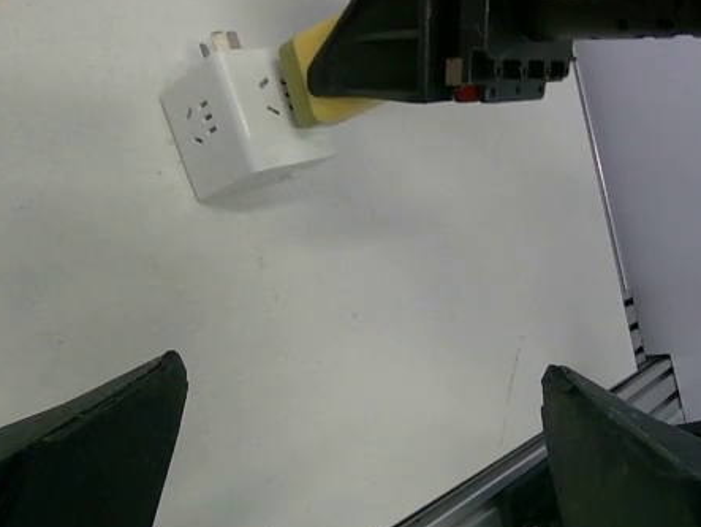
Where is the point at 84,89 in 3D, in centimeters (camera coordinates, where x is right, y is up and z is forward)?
(-12.8, 8.4, 31.1)

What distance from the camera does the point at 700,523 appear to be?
0.070m

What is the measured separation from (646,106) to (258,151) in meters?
0.576

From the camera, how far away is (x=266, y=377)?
34.8cm

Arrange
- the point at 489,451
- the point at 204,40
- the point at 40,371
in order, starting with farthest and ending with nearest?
the point at 489,451, the point at 204,40, the point at 40,371

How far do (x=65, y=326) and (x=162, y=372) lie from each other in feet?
0.557

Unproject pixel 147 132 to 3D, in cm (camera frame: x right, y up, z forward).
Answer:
(-10.4, 6.7, 32.9)

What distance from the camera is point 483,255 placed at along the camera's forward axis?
0.507m

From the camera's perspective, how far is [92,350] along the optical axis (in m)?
0.289

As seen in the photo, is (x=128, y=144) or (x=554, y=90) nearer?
(x=128, y=144)

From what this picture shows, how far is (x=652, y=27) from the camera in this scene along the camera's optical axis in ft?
0.628

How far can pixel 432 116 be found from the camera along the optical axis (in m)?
0.495

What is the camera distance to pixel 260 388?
34.4 cm

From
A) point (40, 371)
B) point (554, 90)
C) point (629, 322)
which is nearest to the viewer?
point (40, 371)

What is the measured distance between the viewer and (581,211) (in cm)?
64.0

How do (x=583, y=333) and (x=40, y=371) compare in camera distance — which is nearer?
(x=40, y=371)

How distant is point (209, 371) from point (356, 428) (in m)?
0.108

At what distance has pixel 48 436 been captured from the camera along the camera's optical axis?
95mm

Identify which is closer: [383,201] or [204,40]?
[204,40]

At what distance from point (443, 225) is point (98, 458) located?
1.293 ft

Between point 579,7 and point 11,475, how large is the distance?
199 millimetres

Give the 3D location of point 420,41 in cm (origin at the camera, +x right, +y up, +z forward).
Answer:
(2.5, 7.9, 22.5)

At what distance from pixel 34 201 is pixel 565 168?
0.506 m
